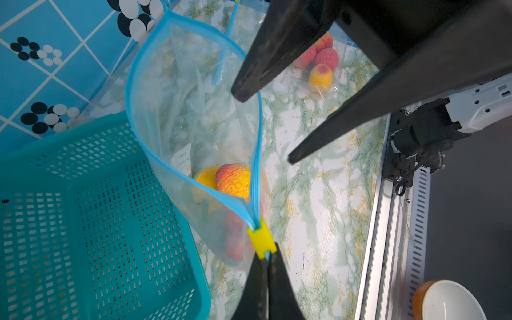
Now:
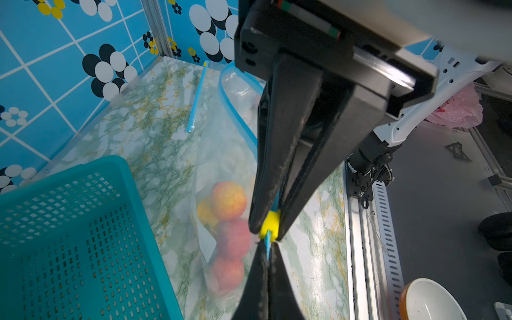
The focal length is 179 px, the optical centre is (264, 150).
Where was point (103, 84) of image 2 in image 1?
[129, 21]
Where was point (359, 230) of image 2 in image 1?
[387, 215]
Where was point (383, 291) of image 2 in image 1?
[399, 278]
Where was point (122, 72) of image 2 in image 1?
[147, 6]
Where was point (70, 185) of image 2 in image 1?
[105, 133]
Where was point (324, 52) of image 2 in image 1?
moved
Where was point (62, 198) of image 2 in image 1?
[100, 143]
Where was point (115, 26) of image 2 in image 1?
out of view
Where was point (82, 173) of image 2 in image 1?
[114, 123]
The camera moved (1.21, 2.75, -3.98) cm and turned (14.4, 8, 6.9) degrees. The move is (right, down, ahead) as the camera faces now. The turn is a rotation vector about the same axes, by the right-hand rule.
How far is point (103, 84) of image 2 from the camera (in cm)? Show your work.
Same point in image 1: (129, 21)
Lens distortion: small, but non-square pixels can throw off triangulation
Estimated depth ~ 53.5 cm
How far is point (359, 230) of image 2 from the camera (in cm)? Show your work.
Same point in image 1: (387, 215)
Lens distortion: small, but non-square pixels can throw off triangulation
Estimated depth ~ 44.7 cm
